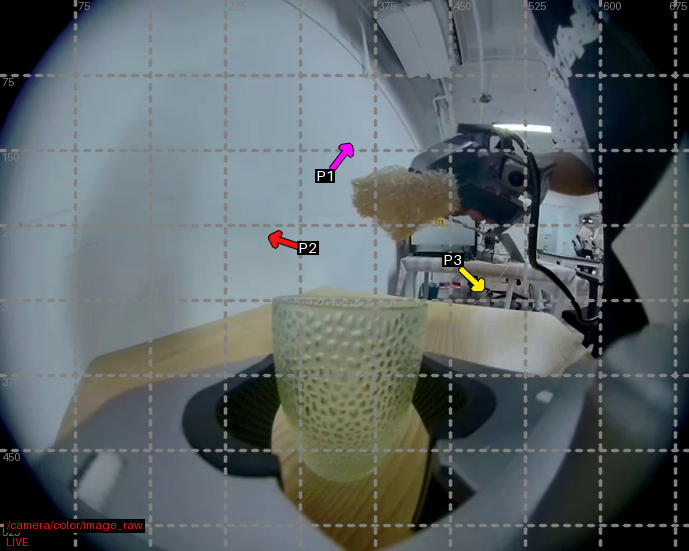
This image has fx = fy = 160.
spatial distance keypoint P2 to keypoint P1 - 528 millimetres.
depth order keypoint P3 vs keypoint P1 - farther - Keypoint P3.
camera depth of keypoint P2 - 373 millimetres.
